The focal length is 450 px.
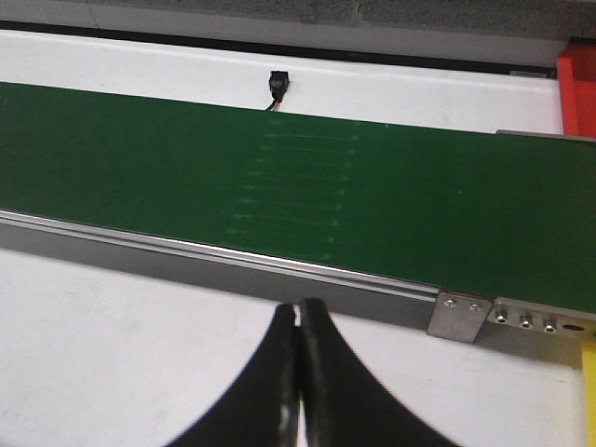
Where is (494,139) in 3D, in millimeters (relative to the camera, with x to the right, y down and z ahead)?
(153, -59, 364)

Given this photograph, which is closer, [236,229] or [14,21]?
[236,229]

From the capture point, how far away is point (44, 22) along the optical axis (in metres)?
0.660

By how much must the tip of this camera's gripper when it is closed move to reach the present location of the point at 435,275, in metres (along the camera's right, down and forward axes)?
(0.087, 0.008, 0.182)

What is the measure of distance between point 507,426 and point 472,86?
0.350 m

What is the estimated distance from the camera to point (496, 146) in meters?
0.359

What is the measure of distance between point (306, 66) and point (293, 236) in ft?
0.980

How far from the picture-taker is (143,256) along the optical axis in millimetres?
366

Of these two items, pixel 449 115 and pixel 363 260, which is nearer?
pixel 363 260

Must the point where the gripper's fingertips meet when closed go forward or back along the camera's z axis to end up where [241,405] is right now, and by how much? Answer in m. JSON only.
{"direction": "back", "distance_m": 0.046}

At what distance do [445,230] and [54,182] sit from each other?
0.311 metres

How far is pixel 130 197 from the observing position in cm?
36.2

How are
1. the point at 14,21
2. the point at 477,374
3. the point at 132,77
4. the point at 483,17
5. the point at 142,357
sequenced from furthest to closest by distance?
the point at 14,21 → the point at 132,77 → the point at 483,17 → the point at 142,357 → the point at 477,374

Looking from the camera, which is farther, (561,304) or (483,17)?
(483,17)

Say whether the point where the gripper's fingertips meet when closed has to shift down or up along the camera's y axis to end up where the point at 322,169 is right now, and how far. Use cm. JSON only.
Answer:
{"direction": "up", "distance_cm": 6.7}

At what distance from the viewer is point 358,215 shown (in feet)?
1.096

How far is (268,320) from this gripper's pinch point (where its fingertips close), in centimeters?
25.8

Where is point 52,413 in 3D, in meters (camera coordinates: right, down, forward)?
(-0.183, 0.147, 0.339)

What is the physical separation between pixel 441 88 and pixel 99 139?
357 mm

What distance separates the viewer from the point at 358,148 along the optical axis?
0.372 m

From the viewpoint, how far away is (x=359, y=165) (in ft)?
1.187

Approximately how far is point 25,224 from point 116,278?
8.3 centimetres

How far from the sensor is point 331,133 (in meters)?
0.385

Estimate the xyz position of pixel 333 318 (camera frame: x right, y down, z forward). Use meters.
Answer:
(0.026, 0.083, 0.362)

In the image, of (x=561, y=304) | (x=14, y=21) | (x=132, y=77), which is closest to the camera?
(x=561, y=304)

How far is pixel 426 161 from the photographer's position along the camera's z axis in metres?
0.357

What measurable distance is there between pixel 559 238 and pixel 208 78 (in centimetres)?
42.3
